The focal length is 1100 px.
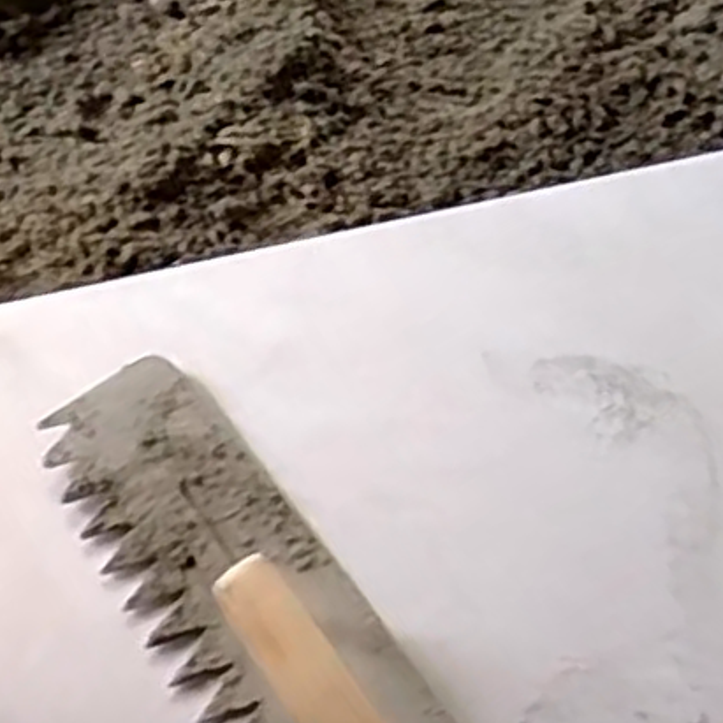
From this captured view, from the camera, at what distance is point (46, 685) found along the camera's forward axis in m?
0.603

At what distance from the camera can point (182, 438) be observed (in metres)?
0.647

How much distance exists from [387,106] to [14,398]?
1.068 feet

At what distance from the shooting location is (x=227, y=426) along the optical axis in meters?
0.659

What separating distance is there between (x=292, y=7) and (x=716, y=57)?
0.326 m

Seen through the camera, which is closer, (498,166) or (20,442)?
(20,442)

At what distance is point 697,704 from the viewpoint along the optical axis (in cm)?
61.9

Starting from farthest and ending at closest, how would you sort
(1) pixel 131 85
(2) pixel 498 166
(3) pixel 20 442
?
(1) pixel 131 85 → (2) pixel 498 166 → (3) pixel 20 442

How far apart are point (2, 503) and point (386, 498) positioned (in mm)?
217

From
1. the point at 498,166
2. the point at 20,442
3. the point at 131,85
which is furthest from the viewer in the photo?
the point at 131,85

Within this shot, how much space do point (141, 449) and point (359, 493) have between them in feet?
0.420

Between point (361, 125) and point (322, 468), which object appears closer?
point (322, 468)

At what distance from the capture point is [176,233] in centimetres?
70.6

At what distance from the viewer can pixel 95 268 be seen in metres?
0.693

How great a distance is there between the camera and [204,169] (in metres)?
0.716

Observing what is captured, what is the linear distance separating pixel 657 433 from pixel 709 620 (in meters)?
0.108

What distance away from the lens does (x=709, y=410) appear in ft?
2.246

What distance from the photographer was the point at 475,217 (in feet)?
2.402

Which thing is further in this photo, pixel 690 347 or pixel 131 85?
pixel 131 85

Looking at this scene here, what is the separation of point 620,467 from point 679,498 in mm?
38

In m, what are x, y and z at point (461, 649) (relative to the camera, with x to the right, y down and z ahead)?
(0.054, 0.153, 0.620)

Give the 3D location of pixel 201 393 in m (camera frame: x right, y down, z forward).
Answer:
(-0.096, 0.017, 0.662)

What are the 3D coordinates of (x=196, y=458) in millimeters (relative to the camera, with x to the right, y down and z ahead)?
(-95, 54, 643)
